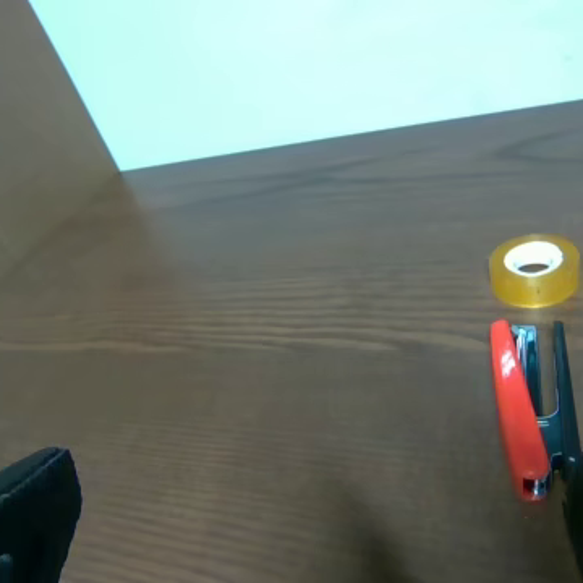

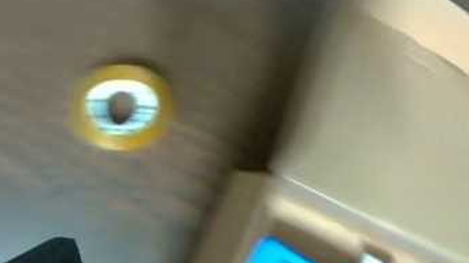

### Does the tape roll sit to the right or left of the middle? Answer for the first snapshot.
right

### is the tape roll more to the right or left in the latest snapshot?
left

